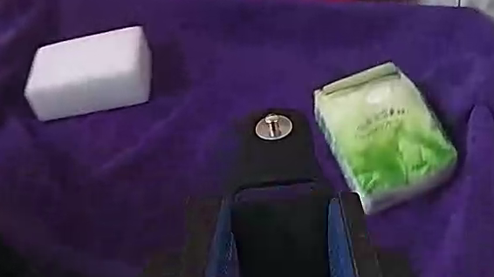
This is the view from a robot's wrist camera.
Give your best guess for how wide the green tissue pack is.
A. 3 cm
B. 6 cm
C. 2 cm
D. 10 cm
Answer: B
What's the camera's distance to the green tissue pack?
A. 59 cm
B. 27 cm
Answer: B
